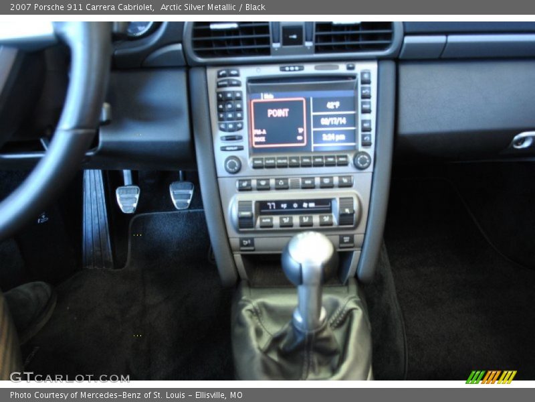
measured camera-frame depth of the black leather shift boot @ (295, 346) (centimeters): 92
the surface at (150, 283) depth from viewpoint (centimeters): 134
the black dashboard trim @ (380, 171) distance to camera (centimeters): 103
